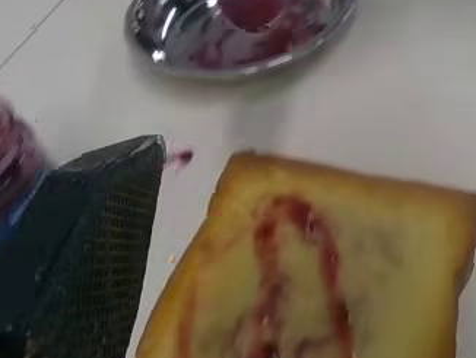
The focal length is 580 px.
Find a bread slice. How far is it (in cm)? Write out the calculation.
Location: (301, 329)
Endpoints: (162, 297), (454, 351)
Size in pixels = √((454 - 162)² + (351 - 297)²) = 297 px
Physical size ≈ 10.5 cm
Depth = focal length × physical size / size in pixels = 580 × 10.5 / 297 = 20.5 cm
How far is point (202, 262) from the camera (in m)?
0.221
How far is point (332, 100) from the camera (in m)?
0.306
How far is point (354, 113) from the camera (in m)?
0.296
